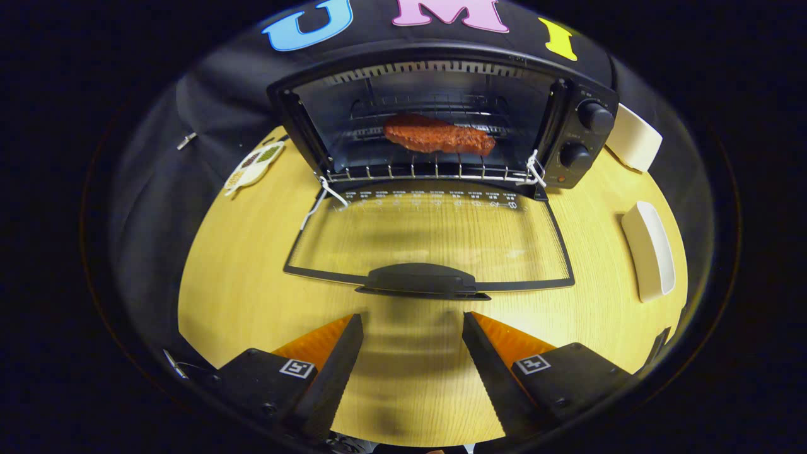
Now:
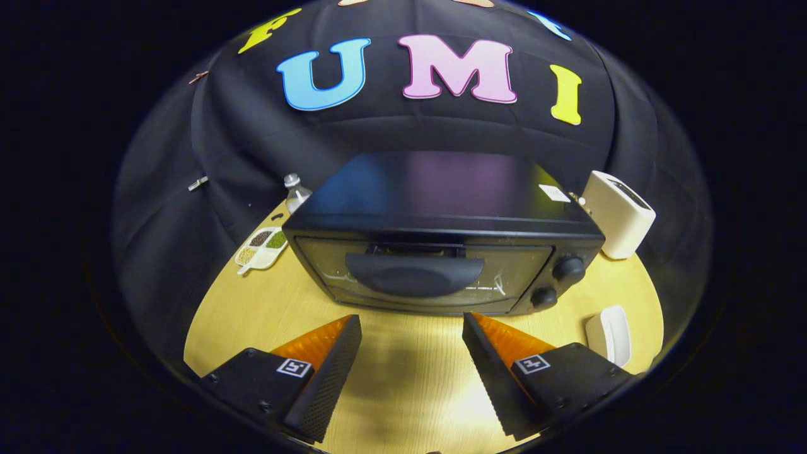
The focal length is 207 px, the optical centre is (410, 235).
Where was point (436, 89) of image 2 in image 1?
[426, 18]
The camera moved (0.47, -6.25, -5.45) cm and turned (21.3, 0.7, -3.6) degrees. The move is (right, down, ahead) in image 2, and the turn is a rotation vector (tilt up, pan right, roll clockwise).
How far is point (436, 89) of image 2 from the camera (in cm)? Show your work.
Same point in image 1: (426, 18)
Lens distortion: too large to triangulate
Estimated depth ≈ 49.3 cm
